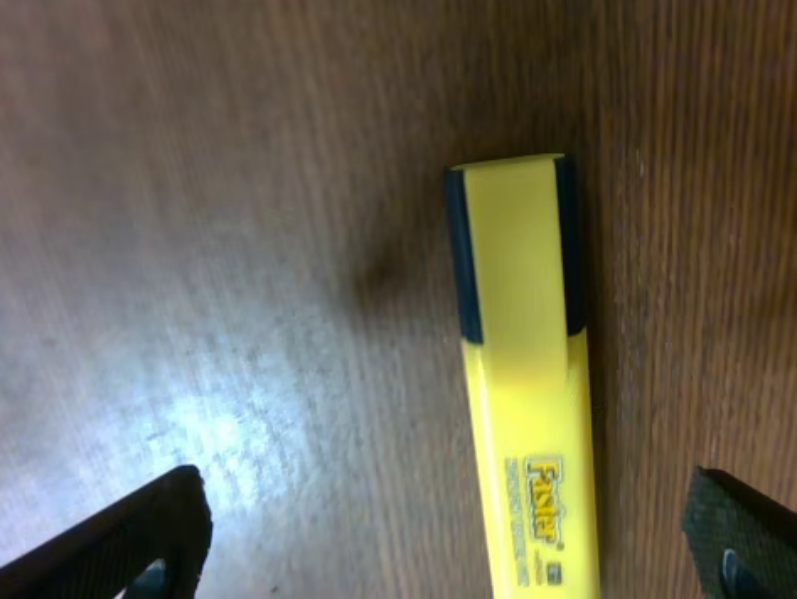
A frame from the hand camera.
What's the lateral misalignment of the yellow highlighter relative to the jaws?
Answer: 0.6 inches right
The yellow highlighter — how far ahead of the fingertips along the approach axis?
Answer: 0.8 inches
